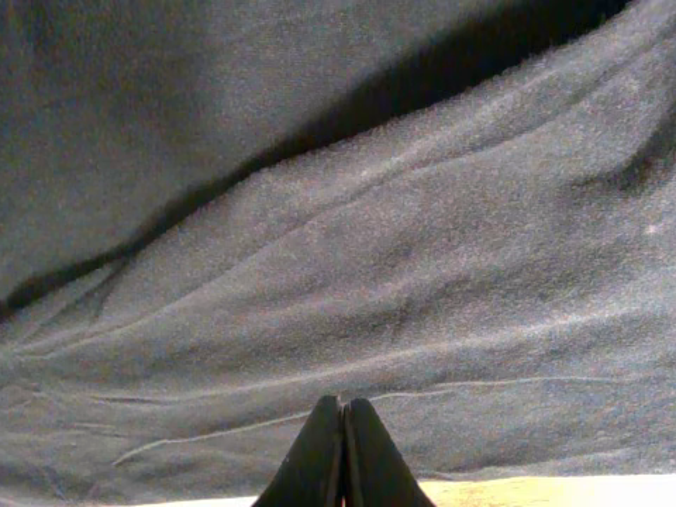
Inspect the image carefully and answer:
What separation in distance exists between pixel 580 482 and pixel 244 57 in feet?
0.700

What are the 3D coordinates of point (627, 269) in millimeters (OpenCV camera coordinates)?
(94, 5, 147)

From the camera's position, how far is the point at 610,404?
0.567 ft

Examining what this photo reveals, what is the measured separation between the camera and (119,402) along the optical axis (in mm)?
227

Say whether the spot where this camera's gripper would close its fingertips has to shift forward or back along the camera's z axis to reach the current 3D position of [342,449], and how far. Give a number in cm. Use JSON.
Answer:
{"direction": "back", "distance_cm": 2.2}

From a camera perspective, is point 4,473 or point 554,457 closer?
point 554,457

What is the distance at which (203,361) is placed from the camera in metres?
0.203

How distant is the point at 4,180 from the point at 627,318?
0.237 m

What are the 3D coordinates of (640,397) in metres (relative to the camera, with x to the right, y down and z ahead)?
(0.113, 0.054, 0.169)

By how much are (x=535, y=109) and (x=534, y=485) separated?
0.531 ft

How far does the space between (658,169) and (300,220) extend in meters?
0.112

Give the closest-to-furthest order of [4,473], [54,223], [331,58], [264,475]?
1. [331,58]
2. [54,223]
3. [264,475]
4. [4,473]

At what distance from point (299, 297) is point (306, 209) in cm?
3.8

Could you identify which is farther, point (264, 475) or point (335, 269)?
point (264, 475)

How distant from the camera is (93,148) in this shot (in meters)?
0.165

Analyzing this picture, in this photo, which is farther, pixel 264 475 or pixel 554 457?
pixel 264 475

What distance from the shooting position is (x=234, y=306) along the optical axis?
0.186 metres

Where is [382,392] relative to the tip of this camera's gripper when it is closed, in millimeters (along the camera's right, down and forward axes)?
(18, 24, 97)

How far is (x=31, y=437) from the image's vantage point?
0.256 meters

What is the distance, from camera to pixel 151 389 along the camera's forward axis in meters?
0.218

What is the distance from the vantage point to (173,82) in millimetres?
148

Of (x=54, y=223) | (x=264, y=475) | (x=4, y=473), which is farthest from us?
(x=4, y=473)

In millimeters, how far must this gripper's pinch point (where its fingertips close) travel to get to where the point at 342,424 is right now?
17

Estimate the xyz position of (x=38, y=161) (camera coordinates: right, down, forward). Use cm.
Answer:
(-11.3, -3.5, 17.2)

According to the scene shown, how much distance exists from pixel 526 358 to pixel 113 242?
16.6 cm

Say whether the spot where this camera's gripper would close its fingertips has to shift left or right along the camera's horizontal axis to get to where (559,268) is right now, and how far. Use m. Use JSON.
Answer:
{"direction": "right", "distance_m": 0.074}

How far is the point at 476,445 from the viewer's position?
0.196 m
